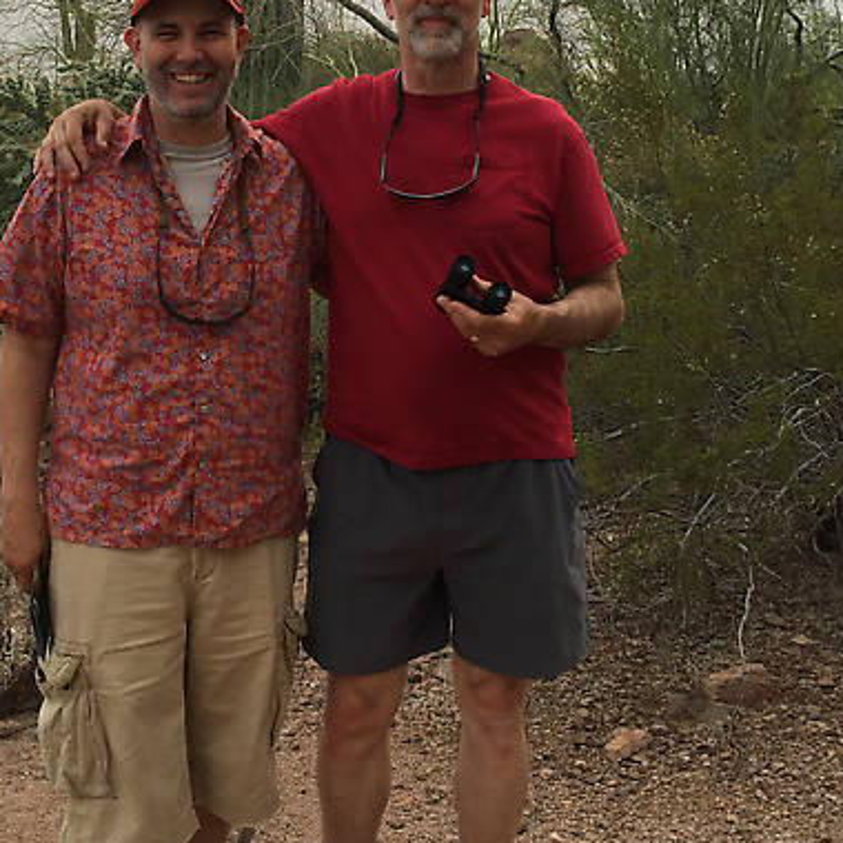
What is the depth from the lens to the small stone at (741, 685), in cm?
498.4
